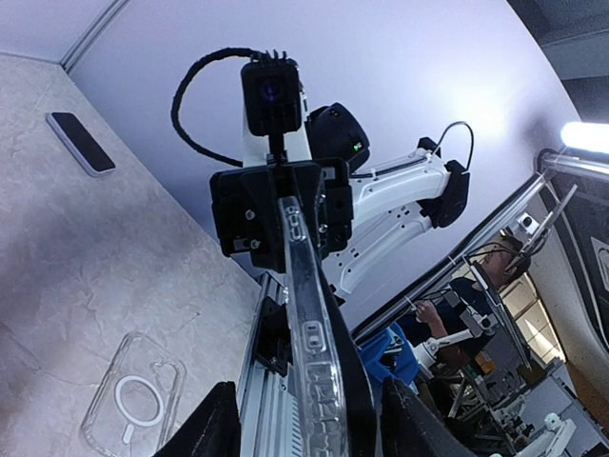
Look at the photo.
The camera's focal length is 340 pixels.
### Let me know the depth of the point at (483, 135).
27.8 in

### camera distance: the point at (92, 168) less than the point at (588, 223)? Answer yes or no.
yes

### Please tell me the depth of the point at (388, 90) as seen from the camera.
26.9 in

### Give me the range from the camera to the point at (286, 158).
9.5 in

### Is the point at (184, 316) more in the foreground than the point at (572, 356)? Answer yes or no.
yes

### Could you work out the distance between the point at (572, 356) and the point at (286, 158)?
251.4 in

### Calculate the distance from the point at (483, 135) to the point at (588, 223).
153.2 in

